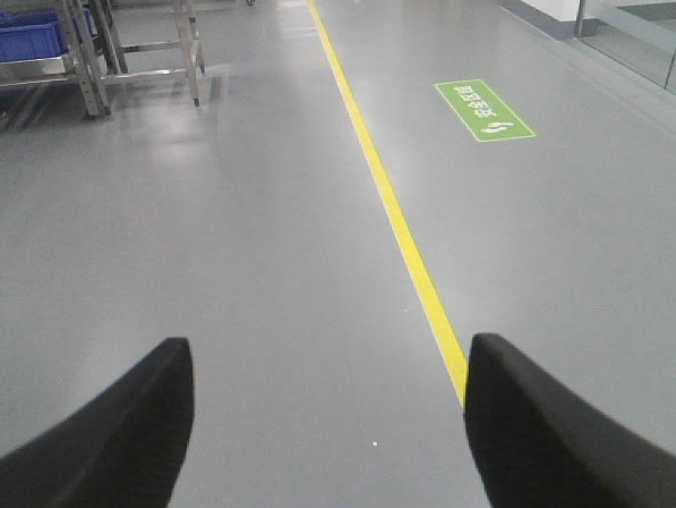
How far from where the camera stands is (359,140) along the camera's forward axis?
2.51 meters

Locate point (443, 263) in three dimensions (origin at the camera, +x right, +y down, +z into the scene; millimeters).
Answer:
(329, 30, 1760)

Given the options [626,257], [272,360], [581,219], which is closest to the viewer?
[272,360]

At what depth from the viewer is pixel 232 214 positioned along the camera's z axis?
6.717 feet

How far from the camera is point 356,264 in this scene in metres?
1.77

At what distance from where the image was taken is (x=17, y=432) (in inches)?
52.27

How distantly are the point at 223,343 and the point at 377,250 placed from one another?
0.59 metres

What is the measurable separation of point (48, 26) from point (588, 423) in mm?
2953

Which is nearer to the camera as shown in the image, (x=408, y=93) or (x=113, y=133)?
(x=113, y=133)

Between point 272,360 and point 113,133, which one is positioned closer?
point 272,360

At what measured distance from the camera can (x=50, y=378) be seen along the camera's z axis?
146.1cm

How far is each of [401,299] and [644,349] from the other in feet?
2.06

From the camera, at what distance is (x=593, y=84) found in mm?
2922

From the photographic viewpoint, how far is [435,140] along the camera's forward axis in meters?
2.47

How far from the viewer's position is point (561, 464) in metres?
0.08

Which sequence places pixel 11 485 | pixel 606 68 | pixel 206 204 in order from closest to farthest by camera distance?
pixel 11 485
pixel 206 204
pixel 606 68

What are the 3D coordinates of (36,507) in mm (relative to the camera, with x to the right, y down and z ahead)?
(-33, 28, 63)

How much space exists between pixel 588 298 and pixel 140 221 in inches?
59.49

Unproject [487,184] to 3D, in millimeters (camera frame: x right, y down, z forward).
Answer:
(569, -266, 2137)

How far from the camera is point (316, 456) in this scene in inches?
48.81

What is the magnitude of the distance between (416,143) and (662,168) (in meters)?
0.96

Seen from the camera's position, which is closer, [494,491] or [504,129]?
[494,491]

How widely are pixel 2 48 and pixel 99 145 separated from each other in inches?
23.42
